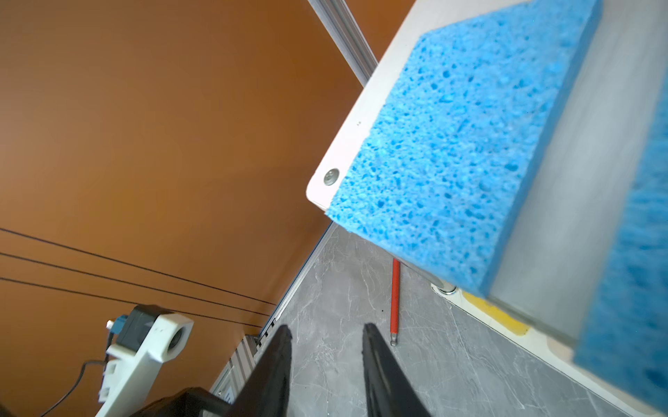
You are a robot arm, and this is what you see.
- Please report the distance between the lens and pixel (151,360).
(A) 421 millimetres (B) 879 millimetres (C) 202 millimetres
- C
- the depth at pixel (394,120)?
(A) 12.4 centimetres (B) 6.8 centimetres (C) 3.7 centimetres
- A
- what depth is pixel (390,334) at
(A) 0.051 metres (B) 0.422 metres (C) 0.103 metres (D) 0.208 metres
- B
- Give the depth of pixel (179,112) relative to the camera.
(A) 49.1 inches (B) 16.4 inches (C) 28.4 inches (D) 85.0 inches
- B
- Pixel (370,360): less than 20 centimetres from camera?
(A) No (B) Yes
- B
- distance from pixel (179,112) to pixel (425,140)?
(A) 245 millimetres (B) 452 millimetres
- B
